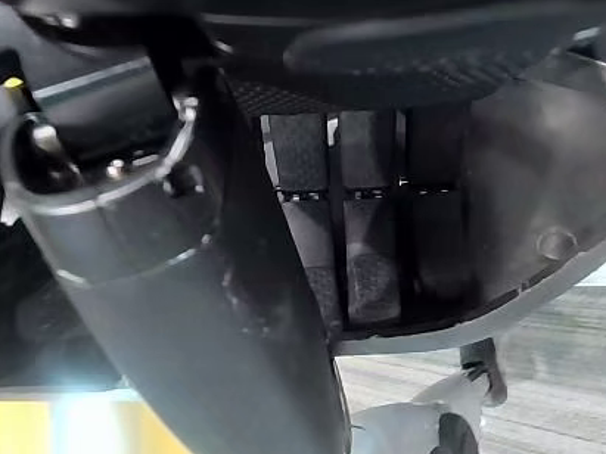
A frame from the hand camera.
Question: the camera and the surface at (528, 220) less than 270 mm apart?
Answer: Yes.

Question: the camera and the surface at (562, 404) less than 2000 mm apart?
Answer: Yes.

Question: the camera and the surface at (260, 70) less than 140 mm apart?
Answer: Yes.

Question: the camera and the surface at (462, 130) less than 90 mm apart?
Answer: No.

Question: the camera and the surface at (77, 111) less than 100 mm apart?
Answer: Yes.

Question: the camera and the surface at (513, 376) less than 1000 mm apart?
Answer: Yes.

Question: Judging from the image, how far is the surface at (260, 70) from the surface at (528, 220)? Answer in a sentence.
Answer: It comes to 119 mm.

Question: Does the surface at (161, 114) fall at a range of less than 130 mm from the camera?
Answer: Yes.

